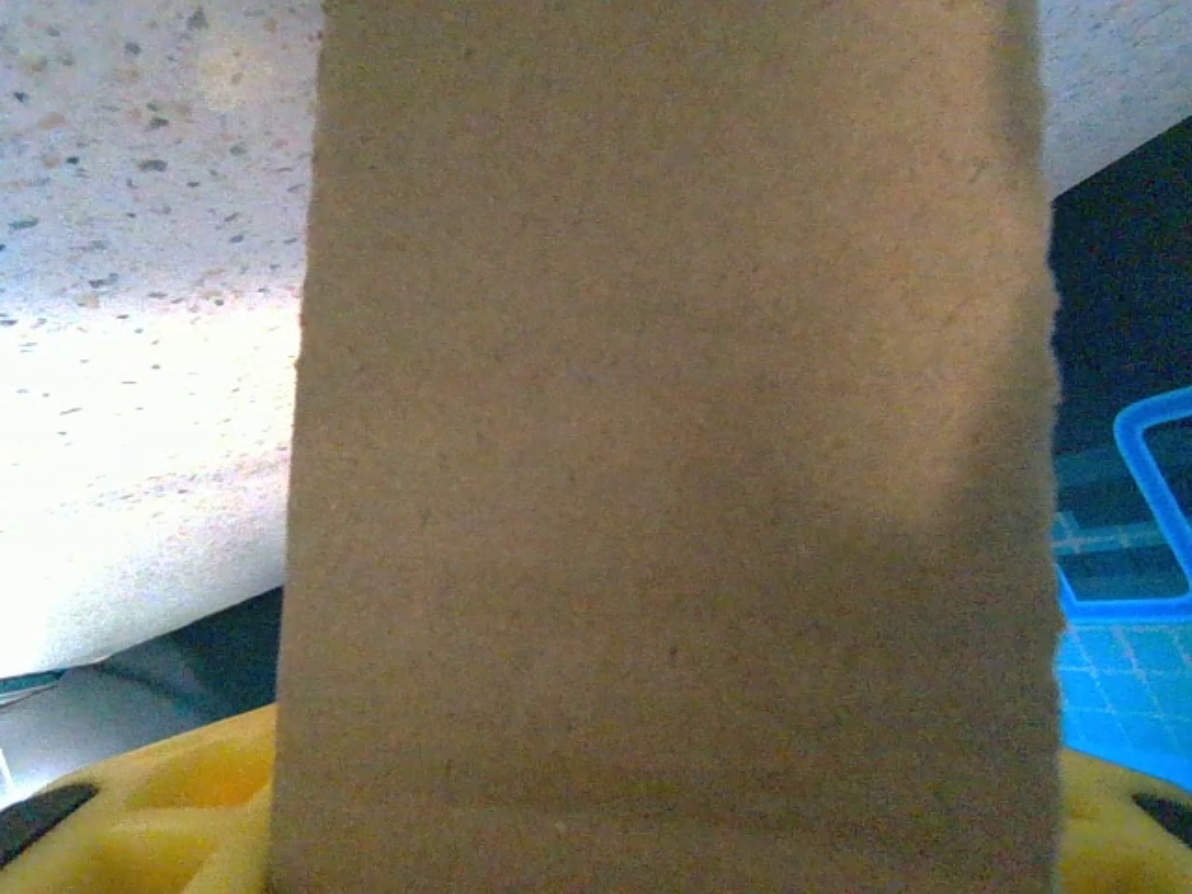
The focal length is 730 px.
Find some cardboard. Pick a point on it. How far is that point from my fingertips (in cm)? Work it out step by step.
Where the fingertips would meet: pixel (605, 712), depth: about 9.3 cm
Cardboard: pixel (673, 591), depth: about 5.3 cm
Ahead = object depth - fingertip depth = 5.3 - 9.3 = -4.0 cm
Right of the fingertips: about 0.4 cm
Down from the fingertips: about -2.4 cm
Total distance = sqrt(ahead^2 + right^2 + down^2) = sqrt((-4.0)^2 + 0.4^2 + (-2.4)^2) = 4.7 cm
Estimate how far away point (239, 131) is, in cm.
9.4
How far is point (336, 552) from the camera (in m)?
0.06
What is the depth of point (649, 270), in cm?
5.4
